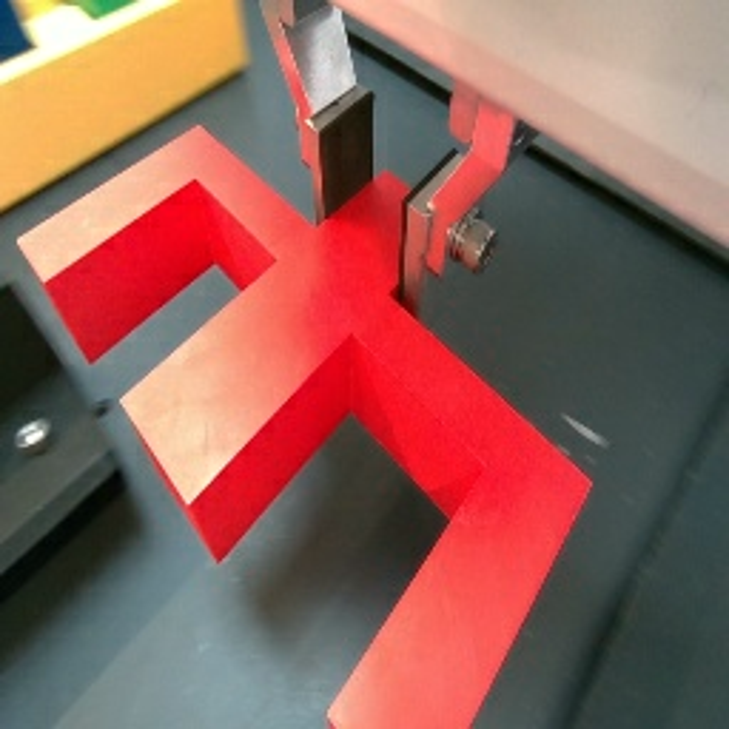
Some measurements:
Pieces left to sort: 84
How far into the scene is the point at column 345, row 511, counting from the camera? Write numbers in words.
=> eighteen centimetres
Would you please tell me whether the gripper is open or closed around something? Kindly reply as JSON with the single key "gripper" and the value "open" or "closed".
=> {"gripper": "closed"}
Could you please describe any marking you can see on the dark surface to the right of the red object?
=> There is a short, pale scuff or scratch mark on the dark surface.
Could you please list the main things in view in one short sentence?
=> In view are a red angular block with several arms, metal gripper fingers, a dark grey surface, part of a yellow-orange tray or box with blue and green things in it, and a black part with a screw.
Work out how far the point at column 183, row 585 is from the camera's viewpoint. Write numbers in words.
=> seventeen centimetres
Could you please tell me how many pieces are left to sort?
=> There are 84 pieces left to sort.
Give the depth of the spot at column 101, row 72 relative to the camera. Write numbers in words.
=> twenty-eight centimetres
